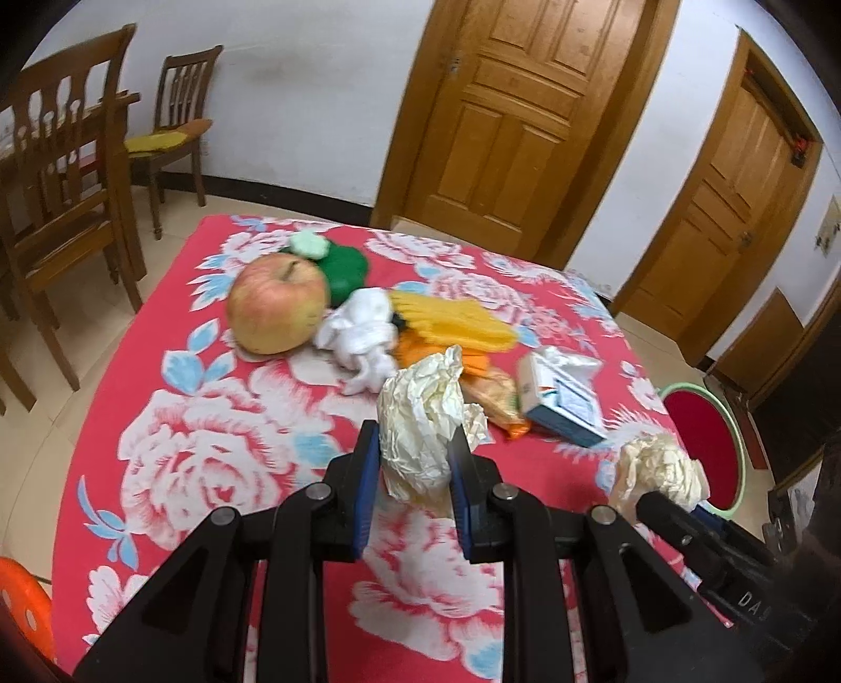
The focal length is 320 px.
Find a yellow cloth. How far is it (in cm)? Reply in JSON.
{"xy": [465, 323], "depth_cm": 21.5}
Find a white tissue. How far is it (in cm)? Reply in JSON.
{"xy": [421, 406], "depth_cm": 10.0}
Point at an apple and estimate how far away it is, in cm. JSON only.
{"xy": [278, 297], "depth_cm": 18.5}
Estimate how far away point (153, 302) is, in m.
0.222
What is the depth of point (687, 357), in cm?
165.2
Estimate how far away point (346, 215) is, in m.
1.502
